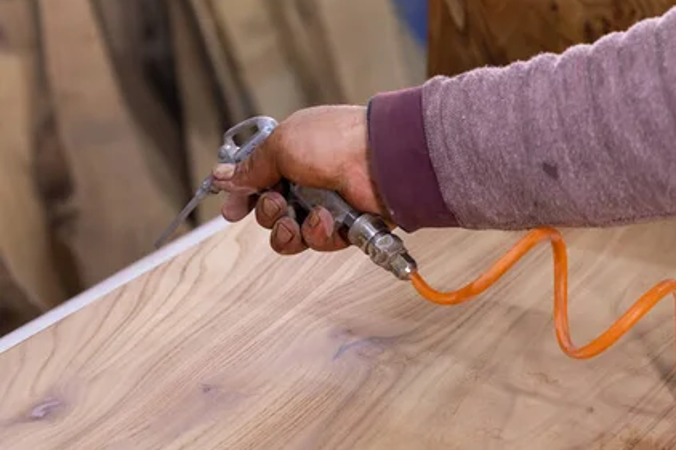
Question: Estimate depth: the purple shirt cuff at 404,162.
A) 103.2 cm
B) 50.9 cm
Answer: A

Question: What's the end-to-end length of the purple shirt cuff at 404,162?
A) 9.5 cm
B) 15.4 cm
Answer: A

